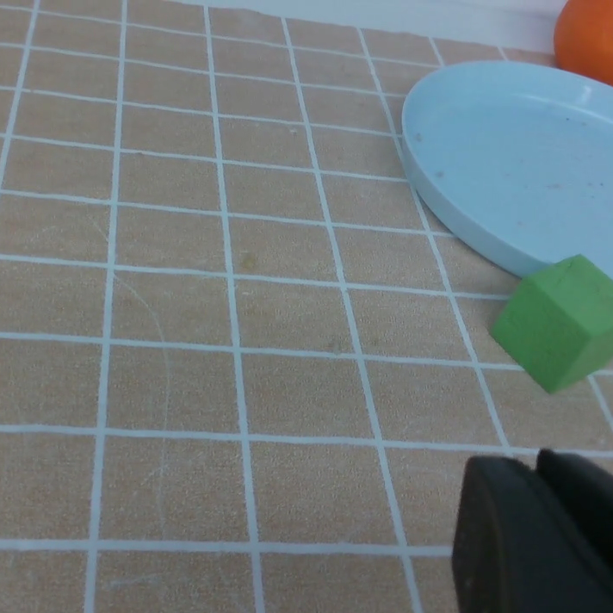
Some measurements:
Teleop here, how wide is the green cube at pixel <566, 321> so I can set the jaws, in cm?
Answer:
To grasp the green cube at pixel <566, 321>, the gripper must open about 4.8 cm.
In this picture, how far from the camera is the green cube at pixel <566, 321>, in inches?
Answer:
The camera sees the green cube at pixel <566, 321> at a depth of 11.2 in.
